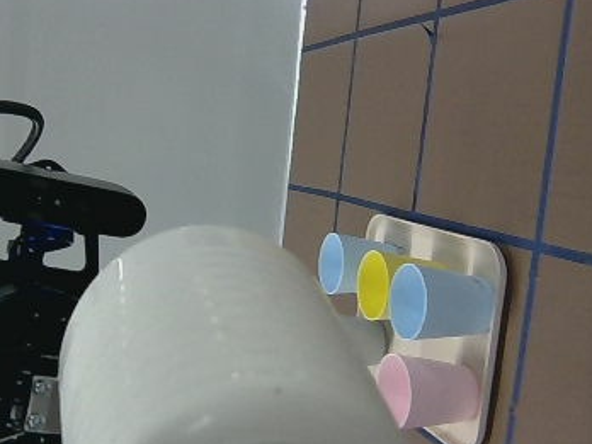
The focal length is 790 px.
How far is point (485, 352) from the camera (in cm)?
77.9
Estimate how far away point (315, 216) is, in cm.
126.3
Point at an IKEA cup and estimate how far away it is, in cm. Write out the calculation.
Pixel: (436, 301)
Edges: (390, 302), (492, 302)
Span in pixels = 492 - 390 = 102 px
Actual span ≈ 9.6 cm
Depth = focal length · actual span / span in pixels = 790 · 9.6 / 102 = 74.4 cm
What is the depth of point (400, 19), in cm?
100.1
